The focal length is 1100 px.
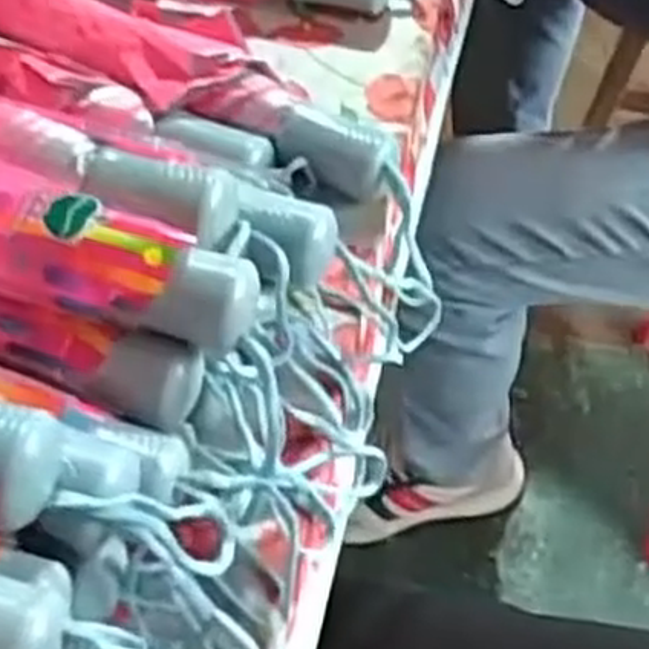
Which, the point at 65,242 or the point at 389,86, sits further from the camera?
the point at 389,86

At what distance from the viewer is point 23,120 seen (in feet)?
1.529

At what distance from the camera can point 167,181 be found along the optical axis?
454mm

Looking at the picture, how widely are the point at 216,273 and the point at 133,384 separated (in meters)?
0.055

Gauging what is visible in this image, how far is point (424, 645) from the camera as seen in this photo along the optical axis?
1.811 ft

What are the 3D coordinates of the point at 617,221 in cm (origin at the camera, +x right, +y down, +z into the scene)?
(21.3, -7.5, 79.4)

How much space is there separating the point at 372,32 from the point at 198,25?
116 mm

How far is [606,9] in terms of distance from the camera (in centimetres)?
111.7

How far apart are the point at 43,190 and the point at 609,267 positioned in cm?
50.1

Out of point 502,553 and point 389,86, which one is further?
point 502,553

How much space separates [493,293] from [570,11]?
0.452 m

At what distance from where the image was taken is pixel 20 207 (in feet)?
1.397

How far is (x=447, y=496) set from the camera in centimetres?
123.4

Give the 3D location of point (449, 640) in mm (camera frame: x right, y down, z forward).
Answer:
(61, 152, 552)

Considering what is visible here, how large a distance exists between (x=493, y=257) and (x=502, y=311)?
71 millimetres

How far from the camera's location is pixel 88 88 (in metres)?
0.571

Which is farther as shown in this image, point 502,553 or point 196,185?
point 502,553

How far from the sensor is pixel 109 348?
0.433 metres

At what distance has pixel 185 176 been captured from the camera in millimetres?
453

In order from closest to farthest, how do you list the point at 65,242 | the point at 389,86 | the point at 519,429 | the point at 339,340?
the point at 65,242 → the point at 339,340 → the point at 389,86 → the point at 519,429

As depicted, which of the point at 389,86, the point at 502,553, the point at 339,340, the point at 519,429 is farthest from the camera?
the point at 519,429

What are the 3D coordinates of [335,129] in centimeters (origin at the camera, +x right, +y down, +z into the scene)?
(0.6, -10.1, 56.1)

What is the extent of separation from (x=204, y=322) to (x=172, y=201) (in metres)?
0.058
